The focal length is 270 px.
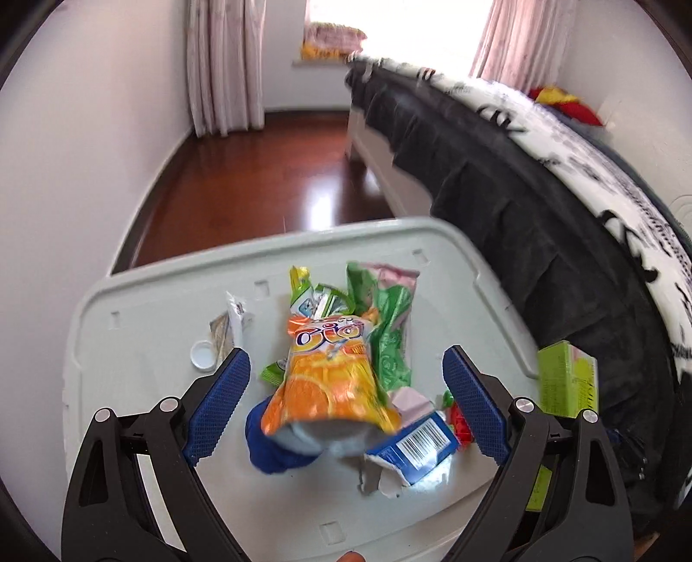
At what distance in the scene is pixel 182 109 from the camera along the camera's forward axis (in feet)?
3.593

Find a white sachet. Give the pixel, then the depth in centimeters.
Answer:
(236, 316), 24.5 centimeters

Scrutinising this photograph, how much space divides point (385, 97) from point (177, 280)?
73.5 cm

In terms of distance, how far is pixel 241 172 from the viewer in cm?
114.4

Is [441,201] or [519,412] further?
[441,201]

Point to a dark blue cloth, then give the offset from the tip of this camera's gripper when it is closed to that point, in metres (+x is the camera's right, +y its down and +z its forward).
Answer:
(270, 450), offset (-0.050, 0.077, 0.015)

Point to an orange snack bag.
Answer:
(329, 376)

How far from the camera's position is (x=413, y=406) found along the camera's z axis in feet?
0.669

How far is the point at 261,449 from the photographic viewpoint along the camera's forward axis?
5.77 inches

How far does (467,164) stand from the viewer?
15.95 inches

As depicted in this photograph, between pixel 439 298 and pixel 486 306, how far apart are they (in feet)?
0.246

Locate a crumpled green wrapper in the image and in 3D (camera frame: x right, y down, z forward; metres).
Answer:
(392, 333), at (0.042, 0.049, 0.246)

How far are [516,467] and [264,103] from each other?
195.8 cm

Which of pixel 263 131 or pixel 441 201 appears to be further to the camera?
pixel 263 131

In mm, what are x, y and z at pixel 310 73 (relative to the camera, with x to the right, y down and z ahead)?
(-244, -1388, 1364)

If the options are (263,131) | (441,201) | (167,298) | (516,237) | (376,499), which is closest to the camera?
(376,499)

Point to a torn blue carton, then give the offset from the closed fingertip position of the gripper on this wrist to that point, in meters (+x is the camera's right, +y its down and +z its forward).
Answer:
[418, 445], offset (0.058, 0.099, 0.052)

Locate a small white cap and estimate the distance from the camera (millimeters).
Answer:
[203, 355], 258 millimeters

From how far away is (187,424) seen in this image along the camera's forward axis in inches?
2.39

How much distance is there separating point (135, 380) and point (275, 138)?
1554 millimetres

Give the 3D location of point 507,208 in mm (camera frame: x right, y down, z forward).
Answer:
(244, -111, 342)

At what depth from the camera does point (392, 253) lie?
1.257 feet

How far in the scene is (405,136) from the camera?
580 millimetres
